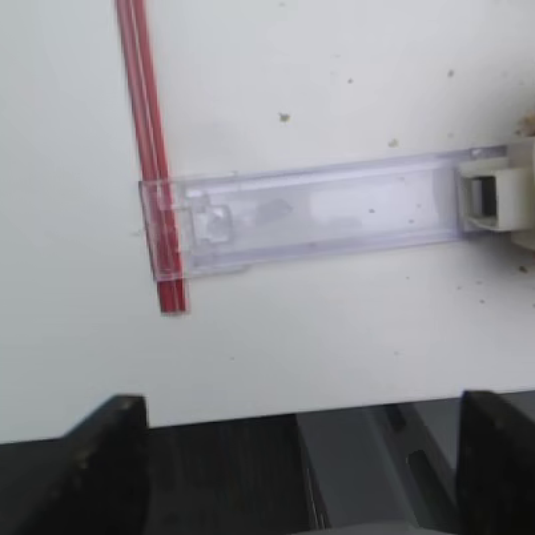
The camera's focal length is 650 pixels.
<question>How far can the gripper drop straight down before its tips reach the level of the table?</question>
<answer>The tips are 14.3 cm up.</answer>
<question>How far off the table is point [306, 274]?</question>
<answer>It's 0.0 cm up.</answer>
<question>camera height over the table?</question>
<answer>The camera is at 25.7 cm.</answer>
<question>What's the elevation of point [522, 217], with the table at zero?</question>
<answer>Its height is 4.9 cm.</answer>
